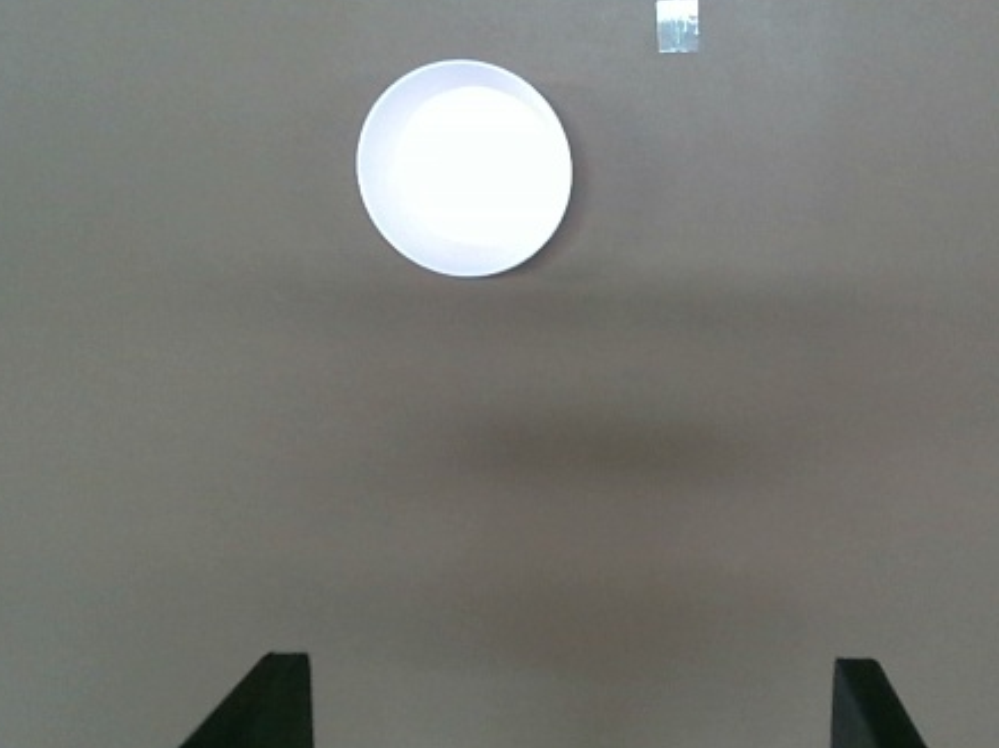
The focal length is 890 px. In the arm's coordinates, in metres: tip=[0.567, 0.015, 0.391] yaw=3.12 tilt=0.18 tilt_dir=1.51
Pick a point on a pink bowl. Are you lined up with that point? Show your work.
Pink bowl: at (468, 167)
Where the gripper would land: (618, 266)
Offset right in the image ≈ -0.089 m
Offset up in the image ≈ 0.063 m
Image right, in the arm's axes = (cos(yaw), sin(yaw)) = (cos(3.12), sin(3.12)) = (-1.000, 0.022)
Image up, in the arm's axes = (-sin(yaw), cos(yaw)) = (-0.022, -1.000)
Move = offset right × image right + offset up × image up = -0.089 × (-1.000, 0.022) + 0.063 × (-0.022, -1.000) = (0.088, -0.065) m
New position = tip + move = (0.567, 0.015) + (0.088, -0.065) = (0.655, -0.050) m
Distance to move = √(0.088² + (-0.065)²) = 0.109 m
Lined up (within 0.02 m)? 0.109 ≥ 0.02, so no
